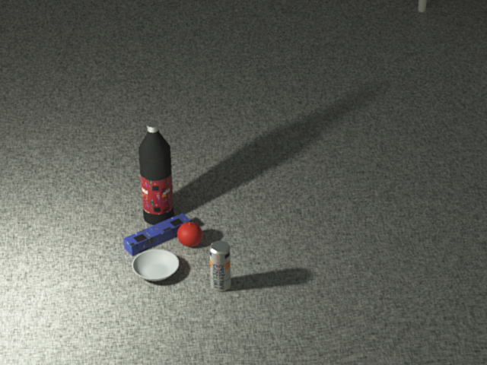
Question: I'm wondering how far the bottle @ [156, 176] is from the box @ [154, 235]. Give it in metres. Tell me briefly.
Answer: Straight-line distance, the box @ [154, 235] to the bottle @ [156, 176]: 0.16 m.

Question: Say the depth of the box @ [154, 235]. Give it in metres. Tell me briefly.
Answer: The box @ [154, 235] lies at roughly 3.21 m from the camera.

Question: Estimate how far the bowl @ [155, 265] lies from the point at [158, 198] in the physical scene. Give it in metres. Tell me briefly.
Answer: The distance from the point at [158, 198] to the bowl @ [155, 265] is 0.20 m.

Question: Estimate how far from the lens the bottle @ [156, 176] is. Give it in metres. Tell me briefly.
Answer: The distance from the camera to the bottle @ [156, 176] is 3.21 m.

